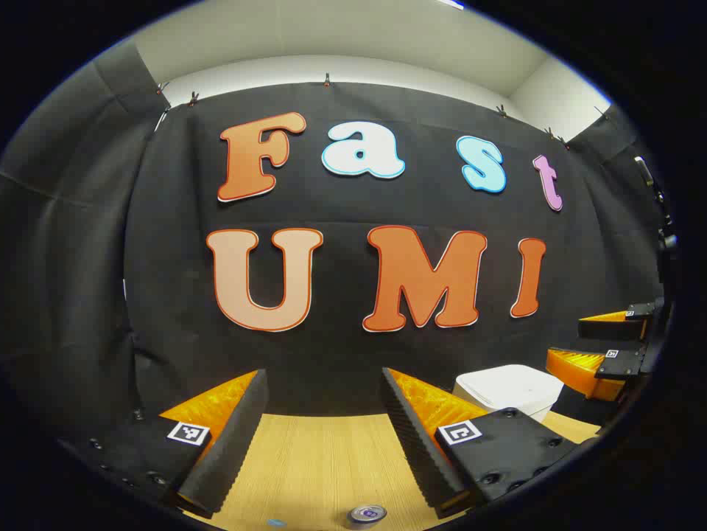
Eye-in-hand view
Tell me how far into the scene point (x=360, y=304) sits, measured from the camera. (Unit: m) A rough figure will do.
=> Around 0.59 metres.
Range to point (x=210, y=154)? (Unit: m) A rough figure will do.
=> Around 0.55 metres.
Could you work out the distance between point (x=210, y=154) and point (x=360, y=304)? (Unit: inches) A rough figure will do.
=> Around 27 inches.
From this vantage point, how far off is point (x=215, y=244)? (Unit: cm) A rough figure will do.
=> Around 55 centimetres.
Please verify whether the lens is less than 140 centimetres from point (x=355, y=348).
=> Yes.
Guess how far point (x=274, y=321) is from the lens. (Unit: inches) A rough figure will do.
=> Around 22 inches.
